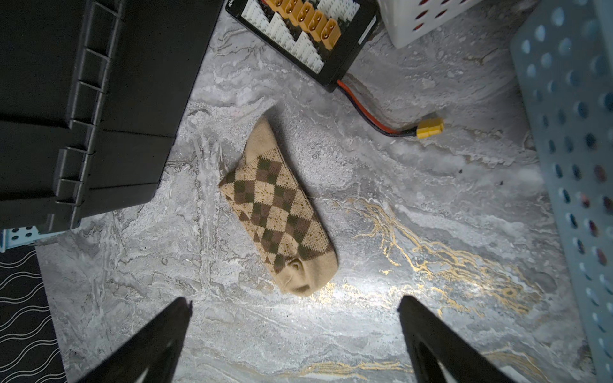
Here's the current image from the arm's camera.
If the white basket at pixel (x=412, y=18) stays put, which way does the connector board at pixel (x=318, y=31) go to reach it, right or left?
A. right
B. left
A. right
Image-space vertical direction of the tan-brown argyle sock at pixel (x=260, y=189) relative to the white basket at pixel (x=412, y=18): up or down?
A. down
B. up
A. down
To place the tan-brown argyle sock at pixel (x=260, y=189) at the connector board at pixel (x=318, y=31), would a person move it down or up in the picture?
A. up
B. down
A. up
After a forward step of 26 centimetres, would the gripper's fingertips sit short of the connector board at pixel (x=318, y=31)?
A. No
B. Yes
A. No
In which horizontal direction in the image should the gripper be moved to line up with the tan-brown argyle sock at pixel (x=260, y=189)?
A. right
B. left
B. left
The tan-brown argyle sock at pixel (x=260, y=189) is the goal; which way does the white basket at pixel (x=412, y=18) move relative to the camera: farther or closer?
A. closer
B. farther
B. farther
